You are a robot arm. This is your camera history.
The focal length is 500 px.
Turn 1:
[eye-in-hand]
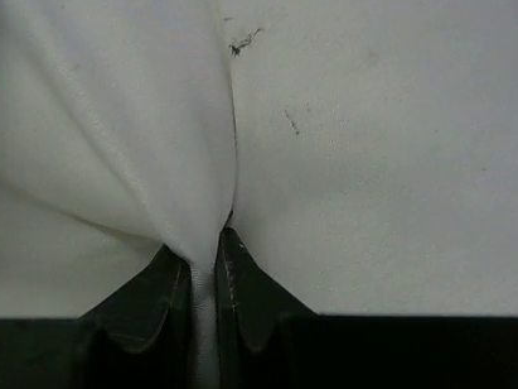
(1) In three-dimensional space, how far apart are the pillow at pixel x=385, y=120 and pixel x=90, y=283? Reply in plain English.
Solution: It comes to 95 millimetres.
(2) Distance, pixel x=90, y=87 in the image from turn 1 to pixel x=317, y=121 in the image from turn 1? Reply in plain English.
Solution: It's about 62 millimetres.
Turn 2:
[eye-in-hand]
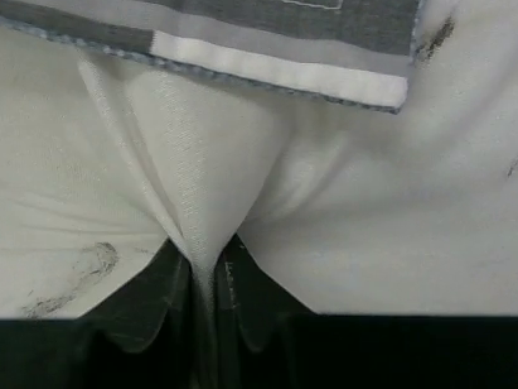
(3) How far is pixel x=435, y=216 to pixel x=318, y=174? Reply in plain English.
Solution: Approximately 41 millimetres.
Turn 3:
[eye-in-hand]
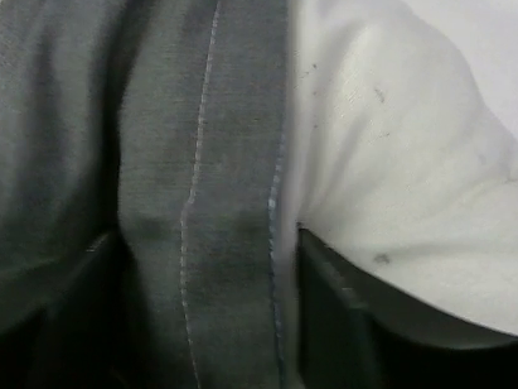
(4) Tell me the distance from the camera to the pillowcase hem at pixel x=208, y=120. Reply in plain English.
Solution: About 152 millimetres.
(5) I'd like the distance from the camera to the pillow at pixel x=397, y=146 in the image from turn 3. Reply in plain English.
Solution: Maybe 165 millimetres.
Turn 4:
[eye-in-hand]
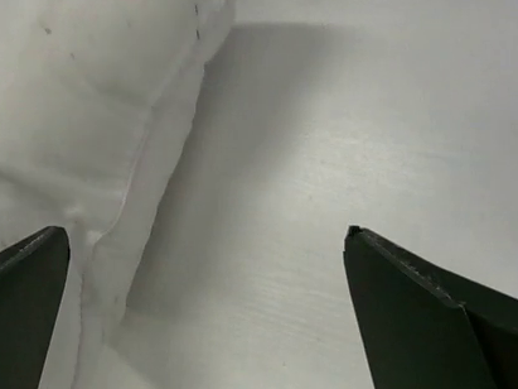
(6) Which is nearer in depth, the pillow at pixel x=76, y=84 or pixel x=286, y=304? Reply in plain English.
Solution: Should be the pillow at pixel x=76, y=84.
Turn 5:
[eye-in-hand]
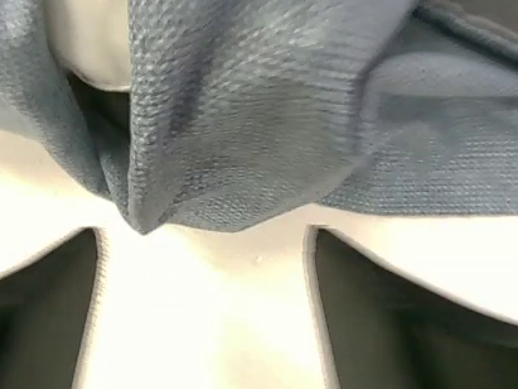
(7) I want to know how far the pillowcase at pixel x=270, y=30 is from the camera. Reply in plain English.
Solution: Estimated at 119 millimetres.
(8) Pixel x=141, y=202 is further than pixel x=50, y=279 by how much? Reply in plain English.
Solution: by 55 millimetres
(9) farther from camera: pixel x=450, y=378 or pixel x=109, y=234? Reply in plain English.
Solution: It would be pixel x=109, y=234.
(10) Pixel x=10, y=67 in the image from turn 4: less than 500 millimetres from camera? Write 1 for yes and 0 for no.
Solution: 1
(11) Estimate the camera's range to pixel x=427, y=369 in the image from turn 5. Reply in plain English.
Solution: Its depth is about 72 millimetres.
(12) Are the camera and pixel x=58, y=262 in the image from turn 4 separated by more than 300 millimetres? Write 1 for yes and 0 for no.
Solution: 0
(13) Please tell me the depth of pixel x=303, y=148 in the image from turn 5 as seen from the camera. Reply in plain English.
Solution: Approximately 143 millimetres.
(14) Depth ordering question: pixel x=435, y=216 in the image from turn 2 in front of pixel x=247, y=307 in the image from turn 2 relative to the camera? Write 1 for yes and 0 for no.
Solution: 0
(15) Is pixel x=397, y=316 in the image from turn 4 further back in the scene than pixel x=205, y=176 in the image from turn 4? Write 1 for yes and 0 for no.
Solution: 0
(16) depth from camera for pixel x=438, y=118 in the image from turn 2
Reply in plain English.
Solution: 154 millimetres, roughly.
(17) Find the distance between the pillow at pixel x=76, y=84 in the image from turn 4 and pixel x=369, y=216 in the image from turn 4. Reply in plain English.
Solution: That's roughly 193 millimetres.
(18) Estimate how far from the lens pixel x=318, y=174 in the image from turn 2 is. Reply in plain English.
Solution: Somewhere near 151 millimetres.
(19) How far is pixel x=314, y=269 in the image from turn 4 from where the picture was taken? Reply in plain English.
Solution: Looks like 326 millimetres.
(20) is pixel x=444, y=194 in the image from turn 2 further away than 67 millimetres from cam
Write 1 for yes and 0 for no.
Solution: 1
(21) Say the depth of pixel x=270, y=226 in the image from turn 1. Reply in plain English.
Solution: Roughly 138 millimetres.
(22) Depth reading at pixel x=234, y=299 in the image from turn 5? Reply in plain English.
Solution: Around 277 millimetres.
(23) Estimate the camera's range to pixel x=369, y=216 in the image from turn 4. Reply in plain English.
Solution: Around 319 millimetres.
